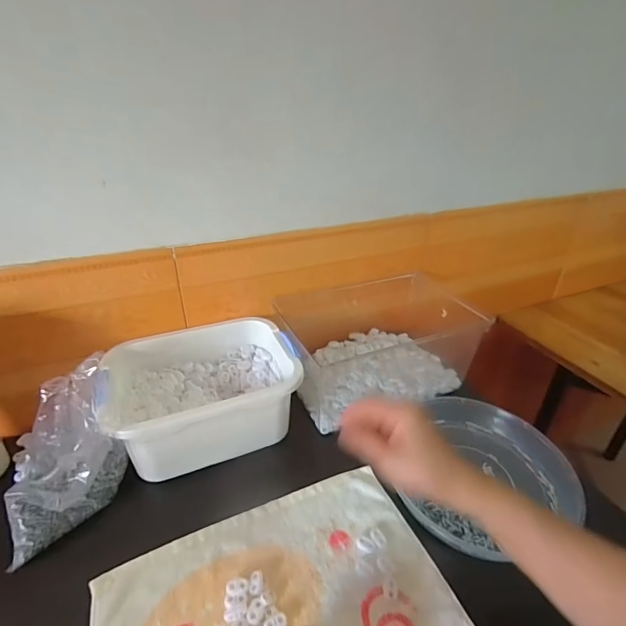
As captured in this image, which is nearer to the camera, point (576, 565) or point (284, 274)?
point (576, 565)

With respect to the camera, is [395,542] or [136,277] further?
[136,277]

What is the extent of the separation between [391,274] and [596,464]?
4.554 feet

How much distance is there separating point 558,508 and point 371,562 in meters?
0.25

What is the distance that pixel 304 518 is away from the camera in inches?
18.20

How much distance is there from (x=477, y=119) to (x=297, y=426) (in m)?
0.74

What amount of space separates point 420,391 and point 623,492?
1387 millimetres

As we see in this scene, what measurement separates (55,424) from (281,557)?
30.7 centimetres

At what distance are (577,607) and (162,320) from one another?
22.67 inches

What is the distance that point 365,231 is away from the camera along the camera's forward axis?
0.68 meters

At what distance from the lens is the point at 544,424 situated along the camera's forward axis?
3.740ft

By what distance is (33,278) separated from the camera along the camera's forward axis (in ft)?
1.60

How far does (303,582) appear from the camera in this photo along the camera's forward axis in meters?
0.40

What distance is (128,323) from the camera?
0.57 metres

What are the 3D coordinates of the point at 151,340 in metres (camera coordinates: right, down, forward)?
(-0.248, 0.043, 0.589)

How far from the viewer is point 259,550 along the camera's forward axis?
16.89 inches

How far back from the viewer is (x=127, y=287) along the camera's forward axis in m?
0.54

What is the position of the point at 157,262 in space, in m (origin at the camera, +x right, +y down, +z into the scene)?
(-0.220, -0.072, 0.544)

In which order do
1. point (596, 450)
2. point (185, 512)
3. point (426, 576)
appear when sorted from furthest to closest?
1. point (596, 450)
2. point (185, 512)
3. point (426, 576)

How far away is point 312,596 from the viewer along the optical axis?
39.1 centimetres

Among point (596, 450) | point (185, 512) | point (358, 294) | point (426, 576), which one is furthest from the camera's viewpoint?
point (596, 450)

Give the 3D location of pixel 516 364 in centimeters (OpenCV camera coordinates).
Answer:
(61.8, 15.7, 116.8)

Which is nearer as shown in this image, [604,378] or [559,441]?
[604,378]
